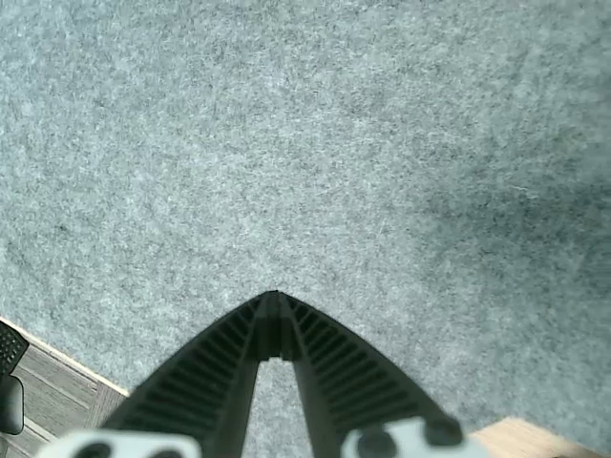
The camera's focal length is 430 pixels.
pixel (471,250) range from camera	20.0 cm
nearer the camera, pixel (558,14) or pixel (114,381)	pixel (558,14)
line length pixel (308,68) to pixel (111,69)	12.2 cm
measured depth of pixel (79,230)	26.8 cm
